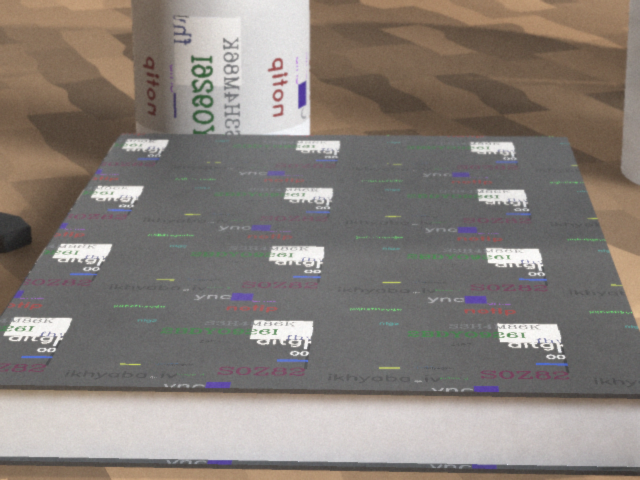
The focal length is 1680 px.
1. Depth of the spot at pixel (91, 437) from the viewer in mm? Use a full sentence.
The spot at pixel (91, 437) sits 335 mm from the camera.
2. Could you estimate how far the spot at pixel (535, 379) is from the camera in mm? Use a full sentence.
The spot at pixel (535, 379) is at a depth of 332 mm.
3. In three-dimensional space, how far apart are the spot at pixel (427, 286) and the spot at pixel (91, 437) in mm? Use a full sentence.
Measured point to point, the spot at pixel (427, 286) and the spot at pixel (91, 437) are 91 mm apart.
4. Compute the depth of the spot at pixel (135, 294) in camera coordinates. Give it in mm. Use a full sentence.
The depth of the spot at pixel (135, 294) is 381 mm.
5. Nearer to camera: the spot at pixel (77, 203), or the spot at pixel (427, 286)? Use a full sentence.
Between the spot at pixel (427, 286) and the spot at pixel (77, 203), the nearer to the camera turns out to be the spot at pixel (427, 286).
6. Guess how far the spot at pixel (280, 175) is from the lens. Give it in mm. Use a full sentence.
Along the camera's viewing axis, the spot at pixel (280, 175) is 476 mm out.
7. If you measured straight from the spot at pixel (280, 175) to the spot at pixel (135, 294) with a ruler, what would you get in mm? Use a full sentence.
The distance from the spot at pixel (280, 175) to the spot at pixel (135, 294) is 105 mm.
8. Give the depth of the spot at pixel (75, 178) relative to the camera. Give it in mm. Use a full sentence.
Measured from the camera, the spot at pixel (75, 178) is 539 mm away.
